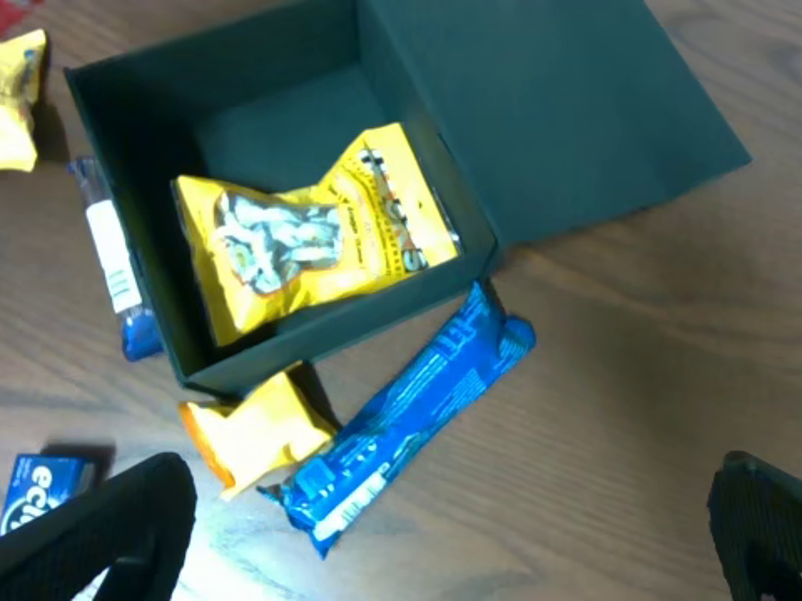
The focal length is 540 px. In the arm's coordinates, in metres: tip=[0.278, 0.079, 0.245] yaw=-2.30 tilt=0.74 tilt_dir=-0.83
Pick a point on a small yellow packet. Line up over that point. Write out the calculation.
Small yellow packet: pixel (258, 436)
Spot straight below the gripper: (409, 476)
Gap right in the image ~ -0.086 m
Gap up in the image ~ 0.021 m
Image right, in the arm's axes = (cos(yaw), sin(yaw)) = (cos(-2.30), sin(-2.30)) = (-0.666, -0.746)
Image up, in the arm's axes = (-sin(yaw), cos(yaw)) = (0.746, -0.666)
Move = gap right * image right + gap up * image up = -0.086 * (-0.666, -0.746) + 0.021 * (0.746, -0.666) = (0.073, 0.050) m
Goal = tip + move = (0.278, 0.079) + (0.073, 0.050) = (0.351, 0.129) m
Distance to move = sqrt(0.073**2 + 0.050**2) = 0.088 m
Already lined up (within 0.02 m)? 0.088 >= 0.02, so no
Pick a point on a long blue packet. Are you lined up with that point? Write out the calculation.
Long blue packet: pixel (485, 341)
Spot straight below the gripper: (409, 476)
Gap right in the image ~ 0.042 m
Gap up in the image ~ 0.076 m
Image right, in the arm's axes = (cos(yaw), sin(yaw)) = (cos(-2.30), sin(-2.30)) = (-0.666, -0.746)
Image up, in the arm's axes = (-sin(yaw), cos(yaw)) = (0.746, -0.666)
Move = gap right * image right + gap up * image up = 0.042 * (-0.666, -0.746) + 0.076 * (0.746, -0.666) = (0.029, -0.082) m
Goal = tip + move = (0.278, 0.079) + (0.029, -0.082) = (0.307, -0.003) m
Distance to move = sqrt(0.029**2 + (-0.082)**2) = 0.087 m
Lined up (within 0.02 m)? 0.087 >= 0.02, so no
